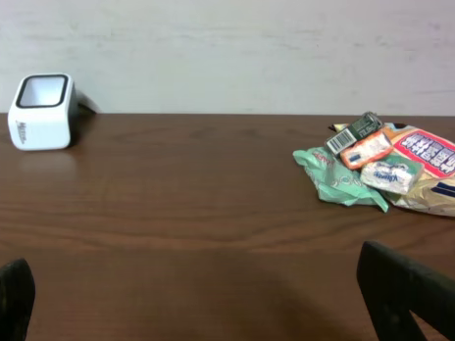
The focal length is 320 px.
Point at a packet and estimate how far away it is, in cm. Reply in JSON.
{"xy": [340, 187], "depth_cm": 36.7}
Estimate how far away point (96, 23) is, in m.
0.530
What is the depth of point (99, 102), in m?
0.604
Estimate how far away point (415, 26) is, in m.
0.525
